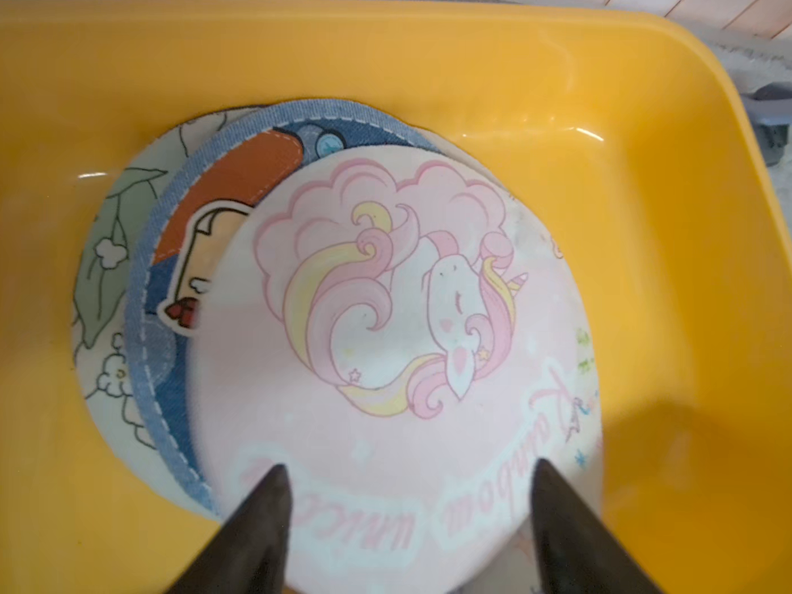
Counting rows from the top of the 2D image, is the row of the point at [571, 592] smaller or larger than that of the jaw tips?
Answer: larger
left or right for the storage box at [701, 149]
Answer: right
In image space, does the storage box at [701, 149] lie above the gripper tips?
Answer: yes
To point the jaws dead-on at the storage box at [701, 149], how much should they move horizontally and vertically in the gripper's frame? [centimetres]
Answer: right by 15.3, then up by 4.5
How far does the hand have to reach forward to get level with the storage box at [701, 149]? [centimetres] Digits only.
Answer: 14.1
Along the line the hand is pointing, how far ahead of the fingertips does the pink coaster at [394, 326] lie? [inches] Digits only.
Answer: 2.7
